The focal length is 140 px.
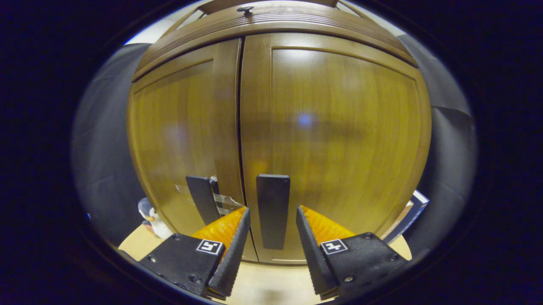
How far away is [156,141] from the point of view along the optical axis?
0.160 m

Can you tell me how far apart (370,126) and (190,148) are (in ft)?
0.720

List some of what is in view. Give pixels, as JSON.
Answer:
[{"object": "dark vertical handle", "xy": [273, 210]}]

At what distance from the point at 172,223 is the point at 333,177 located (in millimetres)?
391

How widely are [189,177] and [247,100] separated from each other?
11.1 cm

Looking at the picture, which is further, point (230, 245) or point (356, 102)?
point (356, 102)

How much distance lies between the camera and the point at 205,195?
0.134m

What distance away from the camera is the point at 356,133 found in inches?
4.83

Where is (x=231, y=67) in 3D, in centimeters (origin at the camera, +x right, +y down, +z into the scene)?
(-4.2, -10.5, 11.0)

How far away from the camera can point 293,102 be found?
120 mm

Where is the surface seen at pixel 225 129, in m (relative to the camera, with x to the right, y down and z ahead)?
(-0.049, -0.031, 0.137)

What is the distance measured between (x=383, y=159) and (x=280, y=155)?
5.14 inches

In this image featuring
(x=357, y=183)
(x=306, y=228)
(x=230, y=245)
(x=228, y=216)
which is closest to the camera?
(x=230, y=245)

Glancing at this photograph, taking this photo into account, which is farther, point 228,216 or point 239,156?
point 239,156

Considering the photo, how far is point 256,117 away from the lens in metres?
0.129

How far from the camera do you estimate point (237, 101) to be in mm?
125

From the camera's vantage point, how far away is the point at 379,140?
12.1cm

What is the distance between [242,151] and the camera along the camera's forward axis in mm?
143
